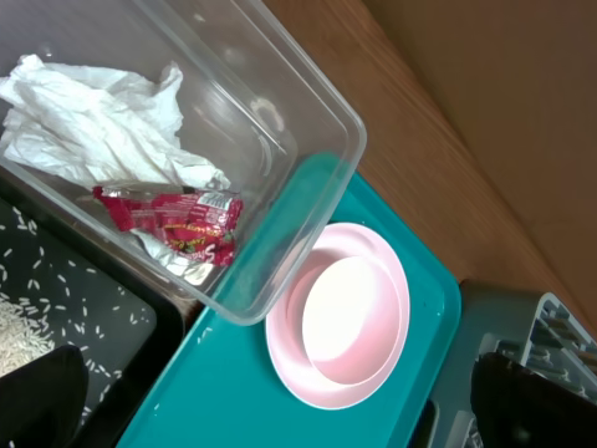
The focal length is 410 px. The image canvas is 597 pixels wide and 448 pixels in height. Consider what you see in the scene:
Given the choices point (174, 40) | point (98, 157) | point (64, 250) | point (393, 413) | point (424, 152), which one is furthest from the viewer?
point (424, 152)

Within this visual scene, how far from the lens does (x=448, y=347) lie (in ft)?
1.68

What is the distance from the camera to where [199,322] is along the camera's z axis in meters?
0.34

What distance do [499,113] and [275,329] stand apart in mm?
377

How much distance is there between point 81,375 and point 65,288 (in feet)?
0.76

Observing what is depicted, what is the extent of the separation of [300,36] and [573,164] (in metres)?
0.37

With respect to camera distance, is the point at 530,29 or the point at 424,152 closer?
the point at 530,29

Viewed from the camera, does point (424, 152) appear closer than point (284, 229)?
No

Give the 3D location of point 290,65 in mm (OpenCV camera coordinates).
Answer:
(-6, -120, 305)

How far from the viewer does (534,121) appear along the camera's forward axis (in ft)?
1.59

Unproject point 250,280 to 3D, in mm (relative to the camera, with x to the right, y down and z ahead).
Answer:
(-41, 48, 343)

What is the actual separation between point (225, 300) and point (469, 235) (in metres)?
0.38

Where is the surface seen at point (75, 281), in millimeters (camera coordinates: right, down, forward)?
(-167, 43, 293)

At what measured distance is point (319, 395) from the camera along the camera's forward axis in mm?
400

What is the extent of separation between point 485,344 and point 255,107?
1.247ft

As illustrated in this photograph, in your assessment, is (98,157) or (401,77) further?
(401,77)

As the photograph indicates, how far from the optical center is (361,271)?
0.44m

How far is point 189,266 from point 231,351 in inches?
3.81

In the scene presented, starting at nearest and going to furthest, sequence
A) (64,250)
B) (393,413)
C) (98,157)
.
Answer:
(98,157) → (64,250) → (393,413)

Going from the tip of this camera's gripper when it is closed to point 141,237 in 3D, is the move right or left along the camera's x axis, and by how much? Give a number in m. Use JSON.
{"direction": "left", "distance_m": 0.114}

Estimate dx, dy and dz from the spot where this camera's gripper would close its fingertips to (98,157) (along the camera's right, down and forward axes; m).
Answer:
(-0.131, -0.079, 0.173)

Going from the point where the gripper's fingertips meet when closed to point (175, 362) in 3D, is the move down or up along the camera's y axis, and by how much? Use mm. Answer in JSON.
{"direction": "down", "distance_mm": 82}

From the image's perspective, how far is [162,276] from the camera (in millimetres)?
324

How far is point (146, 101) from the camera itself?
0.29 metres

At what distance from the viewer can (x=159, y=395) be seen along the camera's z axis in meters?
0.32

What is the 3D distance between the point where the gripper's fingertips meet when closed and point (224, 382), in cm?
29.1

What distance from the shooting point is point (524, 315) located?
0.47 m
